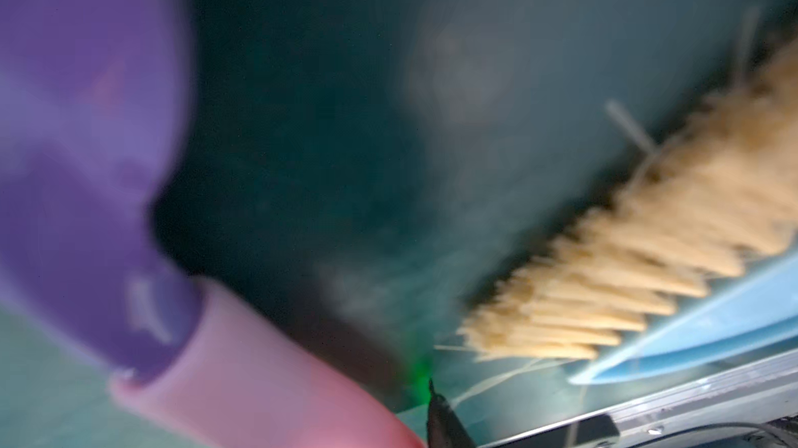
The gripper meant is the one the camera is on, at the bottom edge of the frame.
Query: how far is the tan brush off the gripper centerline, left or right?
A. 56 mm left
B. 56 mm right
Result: B
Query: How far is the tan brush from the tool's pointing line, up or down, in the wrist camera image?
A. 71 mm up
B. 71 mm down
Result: A
